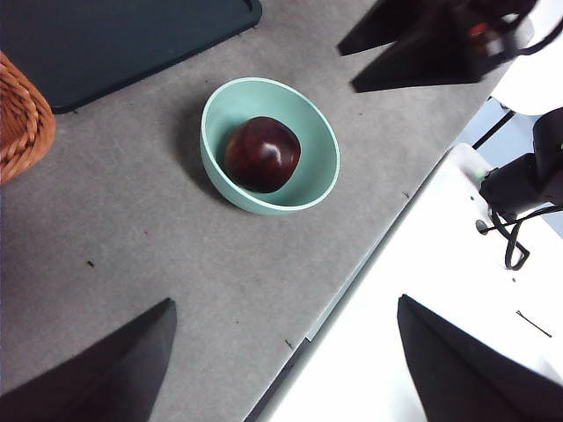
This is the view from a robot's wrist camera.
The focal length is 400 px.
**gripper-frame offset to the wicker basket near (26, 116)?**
15.5 cm left, 4.1 cm up, 13.7 cm forward

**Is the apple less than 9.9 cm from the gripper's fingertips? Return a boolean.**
False

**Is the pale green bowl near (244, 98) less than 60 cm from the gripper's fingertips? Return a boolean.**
True

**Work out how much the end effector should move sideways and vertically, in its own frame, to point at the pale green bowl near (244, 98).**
3.9 cm left, 4.1 cm up

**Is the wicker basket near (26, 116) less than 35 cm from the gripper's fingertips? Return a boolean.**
True

